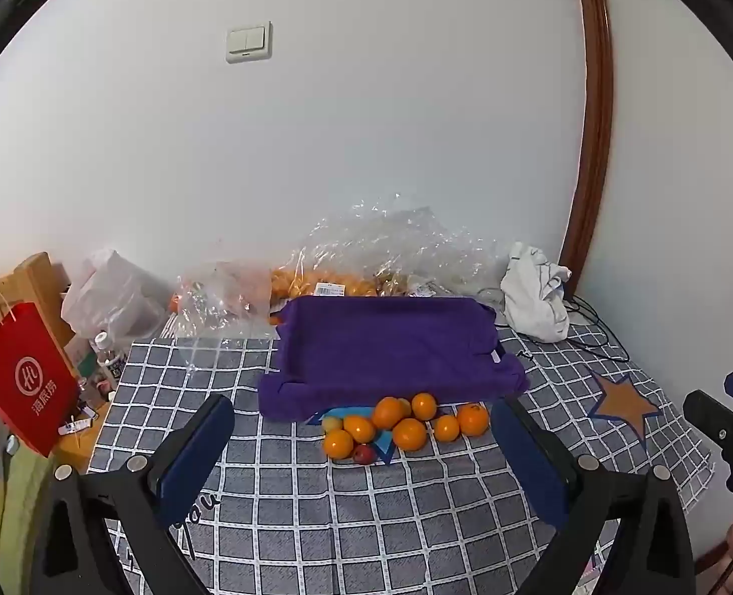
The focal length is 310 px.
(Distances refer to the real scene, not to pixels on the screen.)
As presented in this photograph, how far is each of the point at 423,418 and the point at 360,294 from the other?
28.1 centimetres

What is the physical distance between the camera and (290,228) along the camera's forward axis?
621 millimetres

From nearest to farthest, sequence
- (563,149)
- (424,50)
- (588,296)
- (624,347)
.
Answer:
(424,50)
(624,347)
(563,149)
(588,296)

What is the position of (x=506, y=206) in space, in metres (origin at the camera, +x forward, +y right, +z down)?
(0.656, 0.331, -0.218)

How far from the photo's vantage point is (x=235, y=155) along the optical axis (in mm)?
527

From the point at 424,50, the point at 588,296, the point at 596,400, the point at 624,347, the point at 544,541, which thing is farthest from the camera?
the point at 588,296

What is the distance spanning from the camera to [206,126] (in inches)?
19.02

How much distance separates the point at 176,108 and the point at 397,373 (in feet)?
2.146

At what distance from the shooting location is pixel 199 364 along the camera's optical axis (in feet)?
1.367

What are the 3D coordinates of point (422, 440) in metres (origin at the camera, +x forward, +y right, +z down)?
(0.326, 0.066, 0.165)

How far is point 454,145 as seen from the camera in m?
0.574

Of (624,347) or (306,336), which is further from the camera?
(624,347)

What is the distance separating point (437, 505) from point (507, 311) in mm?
401

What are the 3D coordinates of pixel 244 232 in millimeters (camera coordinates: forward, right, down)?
(611, -259, -139)

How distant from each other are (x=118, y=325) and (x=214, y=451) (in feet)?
1.999

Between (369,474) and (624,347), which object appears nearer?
(369,474)

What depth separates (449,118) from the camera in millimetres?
542

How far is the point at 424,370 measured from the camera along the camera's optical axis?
44.1cm

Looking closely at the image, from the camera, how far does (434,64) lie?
479 millimetres

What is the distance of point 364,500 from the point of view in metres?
0.272

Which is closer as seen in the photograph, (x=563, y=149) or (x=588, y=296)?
(x=563, y=149)

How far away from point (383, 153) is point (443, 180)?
142 millimetres

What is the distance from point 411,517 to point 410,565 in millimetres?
56
